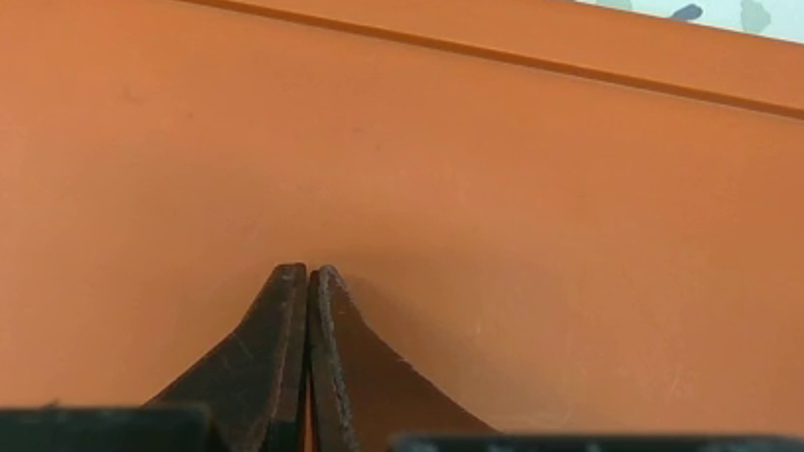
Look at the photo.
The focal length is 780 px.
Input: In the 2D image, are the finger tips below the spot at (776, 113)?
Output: Yep
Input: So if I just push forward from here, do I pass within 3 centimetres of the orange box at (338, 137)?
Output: Yep
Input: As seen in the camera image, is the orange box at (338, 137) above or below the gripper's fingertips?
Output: Above
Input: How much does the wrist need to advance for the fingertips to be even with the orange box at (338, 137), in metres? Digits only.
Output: 0.026
